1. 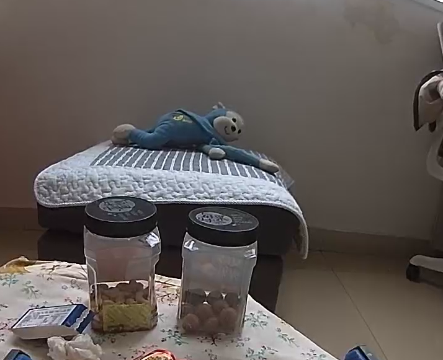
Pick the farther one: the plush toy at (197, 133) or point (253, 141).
Point (253, 141)

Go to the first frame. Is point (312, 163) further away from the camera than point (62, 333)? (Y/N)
Y

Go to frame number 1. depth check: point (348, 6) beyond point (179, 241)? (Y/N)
Y

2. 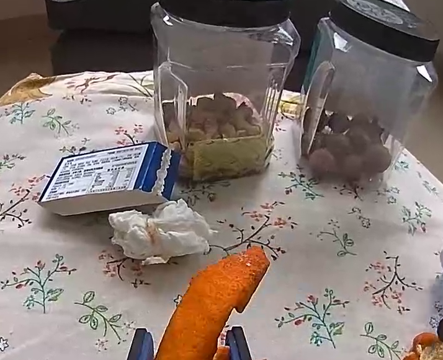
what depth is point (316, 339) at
23.6cm

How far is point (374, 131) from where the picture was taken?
31.0cm

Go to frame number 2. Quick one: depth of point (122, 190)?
25.6cm

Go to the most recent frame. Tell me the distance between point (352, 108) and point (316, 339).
18.0cm

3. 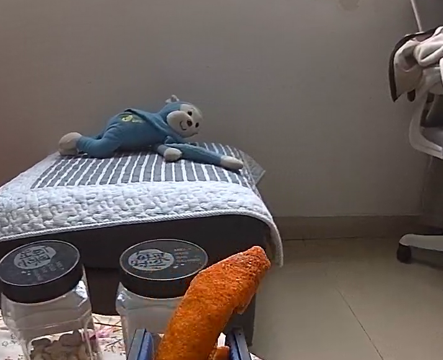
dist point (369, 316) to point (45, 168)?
91.0cm

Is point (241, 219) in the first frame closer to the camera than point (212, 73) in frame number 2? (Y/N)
N

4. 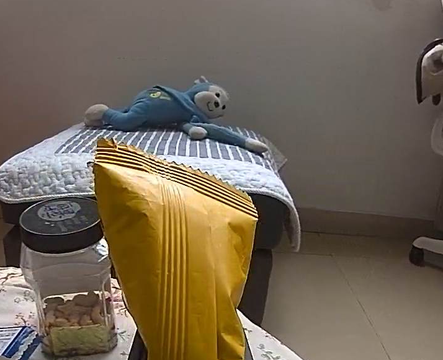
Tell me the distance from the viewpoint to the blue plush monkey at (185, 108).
95.3cm

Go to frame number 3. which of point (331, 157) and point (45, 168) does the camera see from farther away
Point (331, 157)

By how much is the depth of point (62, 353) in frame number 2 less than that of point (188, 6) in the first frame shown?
101.7cm

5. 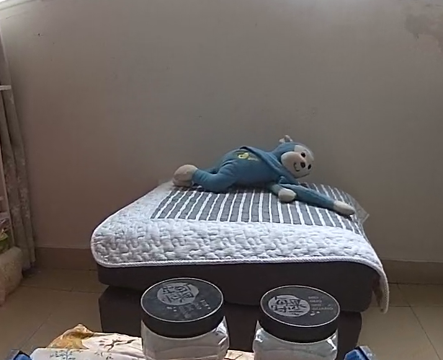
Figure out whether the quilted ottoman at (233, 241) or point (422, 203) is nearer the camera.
The quilted ottoman at (233, 241)

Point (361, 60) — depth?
115.3cm

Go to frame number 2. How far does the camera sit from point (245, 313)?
24.5cm

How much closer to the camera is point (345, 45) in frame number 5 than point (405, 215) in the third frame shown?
29.1cm

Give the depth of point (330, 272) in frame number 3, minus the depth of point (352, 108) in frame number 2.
86.4cm

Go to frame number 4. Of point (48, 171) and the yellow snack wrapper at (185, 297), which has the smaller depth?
The yellow snack wrapper at (185, 297)

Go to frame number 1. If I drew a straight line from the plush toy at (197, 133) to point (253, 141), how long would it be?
35.0cm

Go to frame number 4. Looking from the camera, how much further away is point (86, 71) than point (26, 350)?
81.9cm

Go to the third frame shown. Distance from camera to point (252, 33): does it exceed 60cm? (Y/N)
Y

